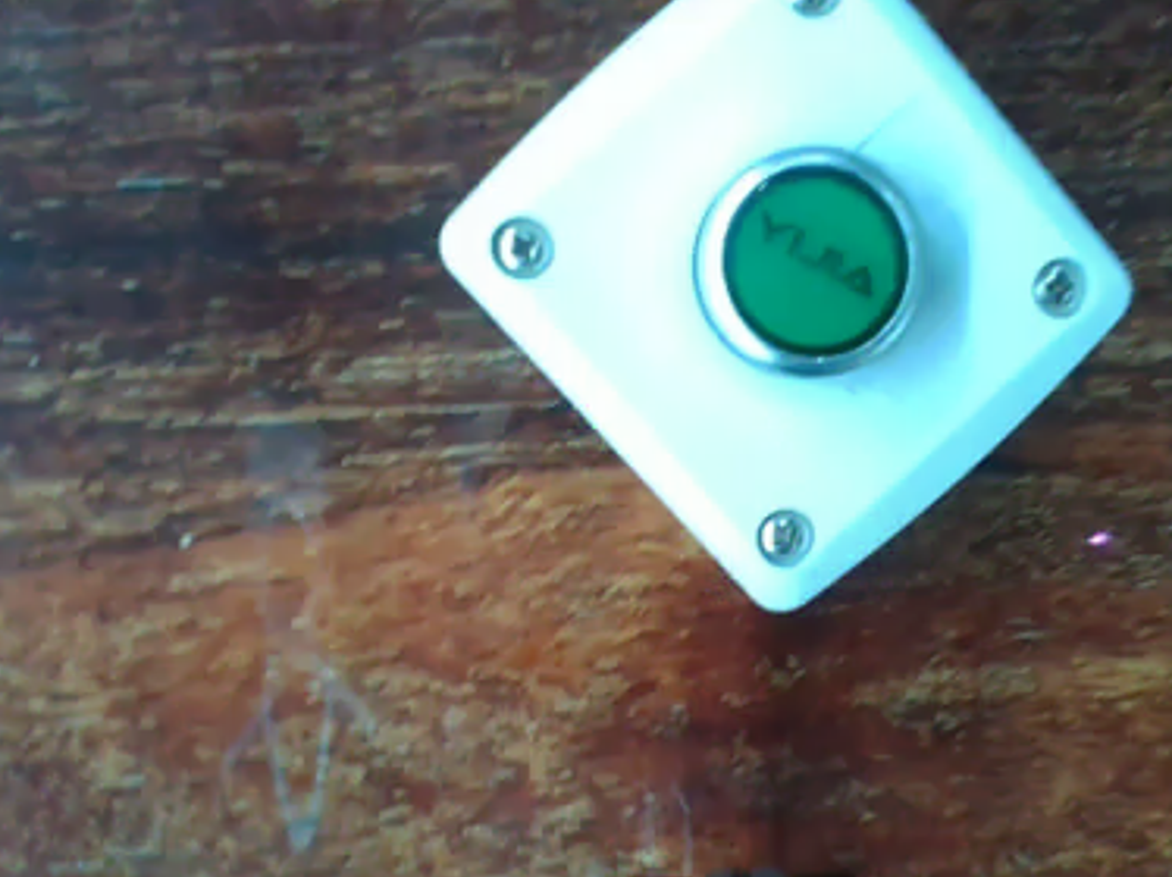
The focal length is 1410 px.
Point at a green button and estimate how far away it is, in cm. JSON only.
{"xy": [788, 267], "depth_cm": 18.0}
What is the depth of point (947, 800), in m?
0.279
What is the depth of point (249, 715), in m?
0.258
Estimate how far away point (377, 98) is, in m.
0.252
